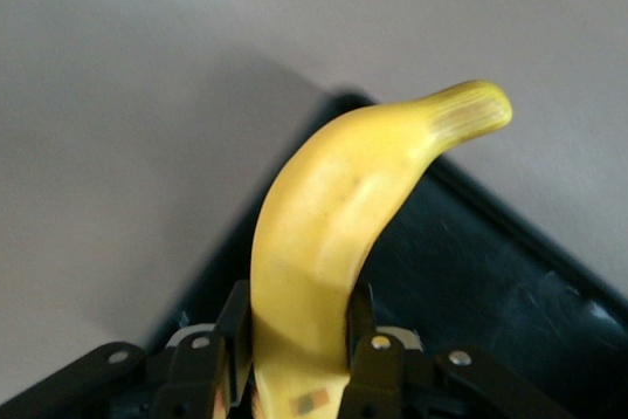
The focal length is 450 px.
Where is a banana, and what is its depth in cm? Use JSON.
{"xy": [338, 207], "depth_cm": 13.8}
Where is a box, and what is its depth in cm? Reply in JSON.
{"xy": [502, 277], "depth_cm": 33.1}
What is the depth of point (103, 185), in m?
0.34
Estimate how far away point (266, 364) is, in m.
0.14
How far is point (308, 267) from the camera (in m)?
0.14
